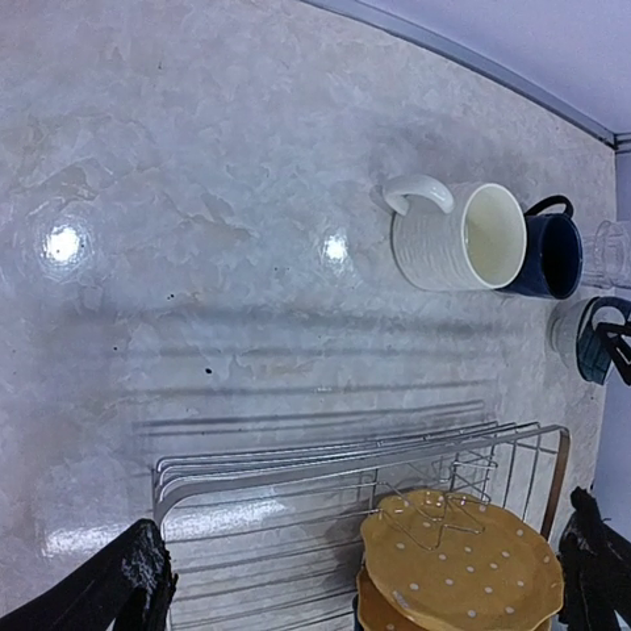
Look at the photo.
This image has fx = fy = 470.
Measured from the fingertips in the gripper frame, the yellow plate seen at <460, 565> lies 9 cm right, 27 cm down and 17 cm forward.
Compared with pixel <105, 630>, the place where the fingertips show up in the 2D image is higher.
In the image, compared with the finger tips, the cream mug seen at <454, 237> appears higher.
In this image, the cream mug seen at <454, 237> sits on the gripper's right.
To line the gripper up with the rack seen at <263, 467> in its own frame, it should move 8 cm left and 19 cm down.
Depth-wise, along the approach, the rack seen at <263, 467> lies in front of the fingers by 21 cm.
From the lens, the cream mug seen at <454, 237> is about 36 cm away.
